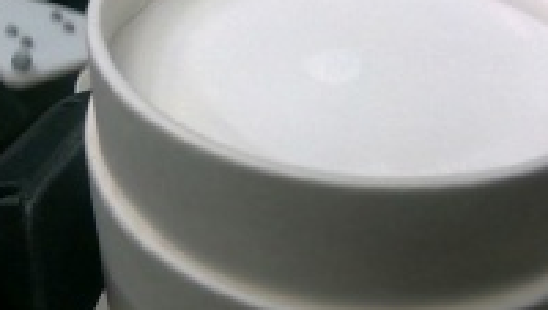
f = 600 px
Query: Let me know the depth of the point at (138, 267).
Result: 2.5 inches.
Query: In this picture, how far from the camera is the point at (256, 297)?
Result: 2.2 inches.
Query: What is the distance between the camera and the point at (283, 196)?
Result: 1.9 inches.
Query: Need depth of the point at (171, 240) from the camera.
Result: 2.3 inches.
